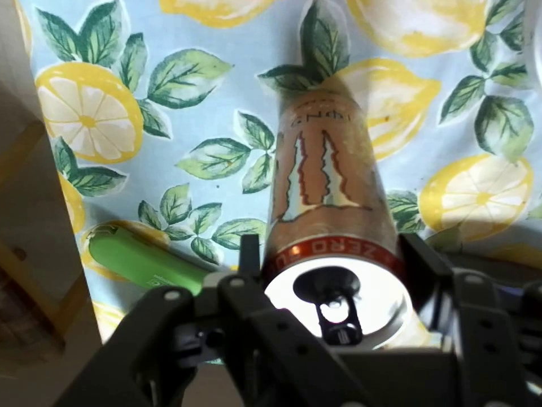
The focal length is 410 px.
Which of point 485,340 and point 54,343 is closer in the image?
point 485,340

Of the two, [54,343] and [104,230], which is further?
[54,343]

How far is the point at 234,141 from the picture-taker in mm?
286

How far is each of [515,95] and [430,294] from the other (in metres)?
0.178

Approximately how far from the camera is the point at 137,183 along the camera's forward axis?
31.3 centimetres

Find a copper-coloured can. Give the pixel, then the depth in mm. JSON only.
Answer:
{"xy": [329, 175], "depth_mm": 171}

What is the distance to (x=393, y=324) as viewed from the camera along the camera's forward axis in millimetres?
153

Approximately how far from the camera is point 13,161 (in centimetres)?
100.8

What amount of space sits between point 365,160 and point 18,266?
982mm

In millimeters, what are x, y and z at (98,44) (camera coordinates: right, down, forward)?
(-107, -99, 255)

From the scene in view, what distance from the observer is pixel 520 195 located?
0.970 ft

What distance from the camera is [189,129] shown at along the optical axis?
0.931 ft

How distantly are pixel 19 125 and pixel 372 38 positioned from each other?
1.190 metres

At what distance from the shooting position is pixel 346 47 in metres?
0.246

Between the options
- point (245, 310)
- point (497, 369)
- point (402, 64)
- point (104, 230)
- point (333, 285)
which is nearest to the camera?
point (497, 369)

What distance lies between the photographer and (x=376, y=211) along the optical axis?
0.159 meters

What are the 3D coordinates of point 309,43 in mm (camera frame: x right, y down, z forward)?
(22, -94, 246)

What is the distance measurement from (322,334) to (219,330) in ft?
0.165
